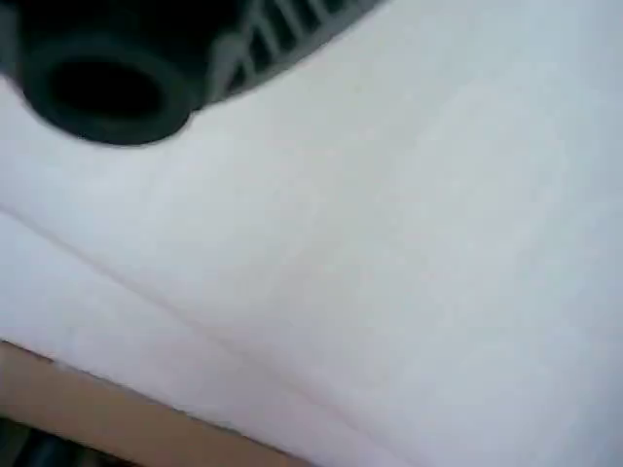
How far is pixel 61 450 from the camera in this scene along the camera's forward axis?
301 millimetres

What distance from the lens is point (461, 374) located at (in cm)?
33.0

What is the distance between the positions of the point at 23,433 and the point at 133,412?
0.076m

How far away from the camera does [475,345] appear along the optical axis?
33.6 cm

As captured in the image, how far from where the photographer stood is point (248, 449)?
307 millimetres

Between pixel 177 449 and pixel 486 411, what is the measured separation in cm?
22.2

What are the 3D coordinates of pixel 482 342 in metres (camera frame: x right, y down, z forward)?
(0.123, 0.084, 0.337)

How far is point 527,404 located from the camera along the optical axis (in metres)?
0.325

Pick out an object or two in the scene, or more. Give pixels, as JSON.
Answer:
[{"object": "black sleeve", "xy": [105, 88]}]

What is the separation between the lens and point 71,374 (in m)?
0.315

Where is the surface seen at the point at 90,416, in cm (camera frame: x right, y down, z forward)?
(-16.2, 12.8, 30.8)

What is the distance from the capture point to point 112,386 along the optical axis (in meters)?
0.314

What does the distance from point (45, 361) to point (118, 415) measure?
6.7cm

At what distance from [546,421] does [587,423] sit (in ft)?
0.100

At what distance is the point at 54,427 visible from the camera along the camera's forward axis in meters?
0.305
